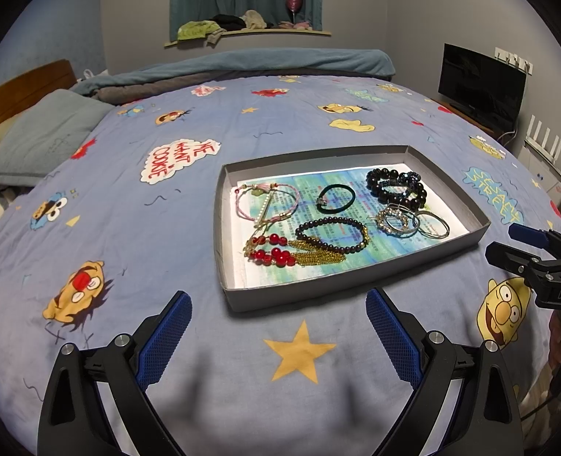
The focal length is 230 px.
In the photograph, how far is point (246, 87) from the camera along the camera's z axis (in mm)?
765

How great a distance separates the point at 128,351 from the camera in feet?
0.195

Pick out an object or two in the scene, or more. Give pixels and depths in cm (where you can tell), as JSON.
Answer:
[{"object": "pink cord bracelet", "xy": [267, 202]}, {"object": "black hair tie", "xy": [335, 197]}, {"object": "folded blanket", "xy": [243, 65], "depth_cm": 90.2}, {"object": "shallow grey box tray", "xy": [357, 279], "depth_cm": 16.8}, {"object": "dark bead bracelet", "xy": [331, 235]}, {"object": "grey pillow", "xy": [41, 138]}]

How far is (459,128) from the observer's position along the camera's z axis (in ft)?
1.675

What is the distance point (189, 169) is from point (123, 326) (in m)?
0.260

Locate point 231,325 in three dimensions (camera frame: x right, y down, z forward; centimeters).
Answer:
(-3.9, 7.8, 16.7)

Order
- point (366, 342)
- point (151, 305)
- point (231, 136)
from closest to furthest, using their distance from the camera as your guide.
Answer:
1. point (366, 342)
2. point (151, 305)
3. point (231, 136)

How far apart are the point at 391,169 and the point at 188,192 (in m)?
0.306

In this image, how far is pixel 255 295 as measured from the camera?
157 millimetres

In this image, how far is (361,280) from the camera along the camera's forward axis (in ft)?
0.562

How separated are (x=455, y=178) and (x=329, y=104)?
41.0cm

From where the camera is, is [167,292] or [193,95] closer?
[167,292]

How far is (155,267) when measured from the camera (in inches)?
8.29

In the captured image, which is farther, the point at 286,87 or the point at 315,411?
the point at 286,87

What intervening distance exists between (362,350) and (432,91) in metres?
2.129

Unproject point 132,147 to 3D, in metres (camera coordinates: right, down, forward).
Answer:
(-0.352, -0.192, 0.427)

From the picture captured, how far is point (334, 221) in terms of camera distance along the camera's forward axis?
0.240 meters

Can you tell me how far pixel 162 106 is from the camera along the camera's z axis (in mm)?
663
